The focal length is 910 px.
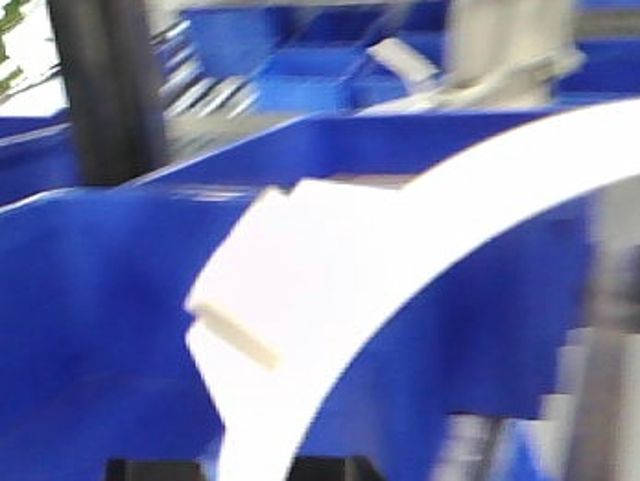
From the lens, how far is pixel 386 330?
1.629 feet

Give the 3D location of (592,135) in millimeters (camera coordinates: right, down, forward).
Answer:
(34, -13, 120)

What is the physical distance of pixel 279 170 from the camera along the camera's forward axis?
1.02 m

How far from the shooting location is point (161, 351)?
0.71 metres

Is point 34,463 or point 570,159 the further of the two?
point 34,463

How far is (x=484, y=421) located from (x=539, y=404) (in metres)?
0.04

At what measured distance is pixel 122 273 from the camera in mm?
698

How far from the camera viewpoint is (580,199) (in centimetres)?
61.1

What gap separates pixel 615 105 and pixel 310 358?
53 millimetres

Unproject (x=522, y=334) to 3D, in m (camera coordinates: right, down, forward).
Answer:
(0.141, 0.066, 0.645)

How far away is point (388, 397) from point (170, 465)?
40.9cm

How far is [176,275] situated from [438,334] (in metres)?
0.20

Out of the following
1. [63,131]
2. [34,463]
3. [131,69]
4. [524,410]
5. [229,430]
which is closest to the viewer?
[229,430]

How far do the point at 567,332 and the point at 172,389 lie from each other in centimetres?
29.3

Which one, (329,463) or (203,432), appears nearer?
(329,463)

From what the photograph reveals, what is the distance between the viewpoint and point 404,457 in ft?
1.74

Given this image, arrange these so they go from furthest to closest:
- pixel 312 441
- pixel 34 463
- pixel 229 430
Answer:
pixel 34 463
pixel 312 441
pixel 229 430

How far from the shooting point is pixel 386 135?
1.09m

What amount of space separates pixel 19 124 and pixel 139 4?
31.1cm

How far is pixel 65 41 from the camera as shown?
935mm

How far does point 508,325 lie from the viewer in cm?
64.4

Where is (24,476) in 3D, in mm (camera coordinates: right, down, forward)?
(-196, 157, 580)

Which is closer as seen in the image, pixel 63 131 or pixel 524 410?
pixel 524 410
